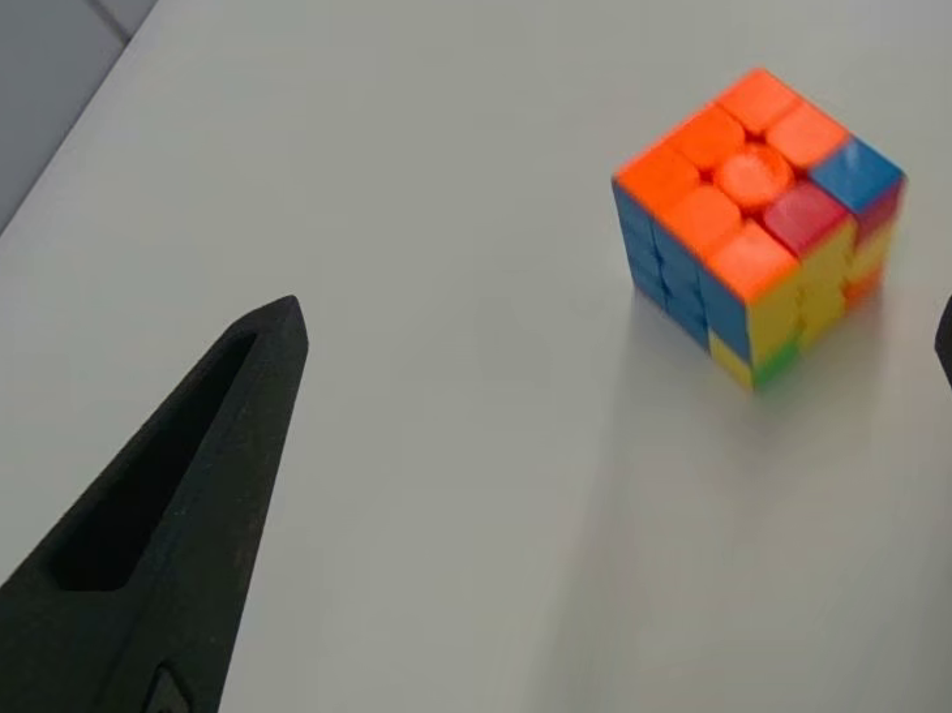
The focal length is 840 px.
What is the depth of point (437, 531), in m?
0.259
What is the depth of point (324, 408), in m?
0.288
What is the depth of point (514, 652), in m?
0.238
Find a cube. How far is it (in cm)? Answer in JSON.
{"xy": [757, 197], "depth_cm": 21.8}
